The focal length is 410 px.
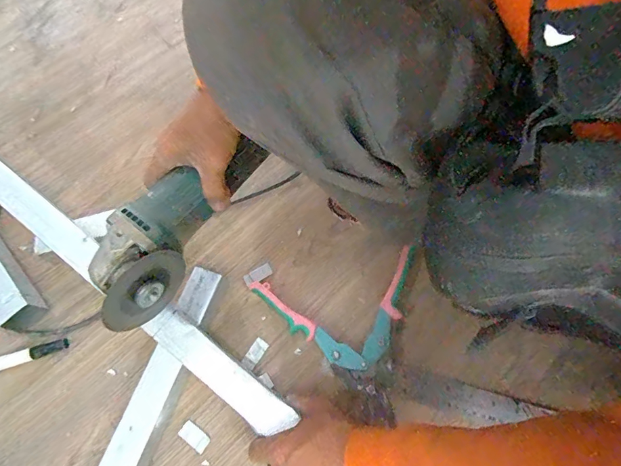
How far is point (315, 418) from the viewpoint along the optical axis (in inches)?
15.84

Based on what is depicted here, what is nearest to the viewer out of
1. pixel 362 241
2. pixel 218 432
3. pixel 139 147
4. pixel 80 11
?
pixel 218 432

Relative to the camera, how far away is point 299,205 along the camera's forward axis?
1.885ft

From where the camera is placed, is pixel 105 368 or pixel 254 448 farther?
pixel 105 368

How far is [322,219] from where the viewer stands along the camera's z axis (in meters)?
0.559

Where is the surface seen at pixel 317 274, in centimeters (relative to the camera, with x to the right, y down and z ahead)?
(1.0, 5.5, 53.8)

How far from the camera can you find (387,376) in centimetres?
47.1

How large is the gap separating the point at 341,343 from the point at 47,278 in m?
0.408

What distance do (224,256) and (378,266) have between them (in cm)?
20.8

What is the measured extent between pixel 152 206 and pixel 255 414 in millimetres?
231

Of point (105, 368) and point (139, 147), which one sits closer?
point (105, 368)

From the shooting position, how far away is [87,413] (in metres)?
0.493

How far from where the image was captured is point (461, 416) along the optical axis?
1.479ft

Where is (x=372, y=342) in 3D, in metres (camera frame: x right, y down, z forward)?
(0.073, 0.128, 0.477)

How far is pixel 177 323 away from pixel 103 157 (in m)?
0.341

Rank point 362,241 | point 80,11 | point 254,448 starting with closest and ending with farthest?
1. point 254,448
2. point 362,241
3. point 80,11

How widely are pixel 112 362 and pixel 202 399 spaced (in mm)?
125

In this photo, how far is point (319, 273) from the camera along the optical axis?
0.539 m

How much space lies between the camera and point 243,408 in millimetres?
417

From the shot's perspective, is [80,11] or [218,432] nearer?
[218,432]

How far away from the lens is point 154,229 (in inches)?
15.60

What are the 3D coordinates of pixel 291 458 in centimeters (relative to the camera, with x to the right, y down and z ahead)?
(-1.7, 20.8, 37.8)

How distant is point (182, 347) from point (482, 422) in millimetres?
337
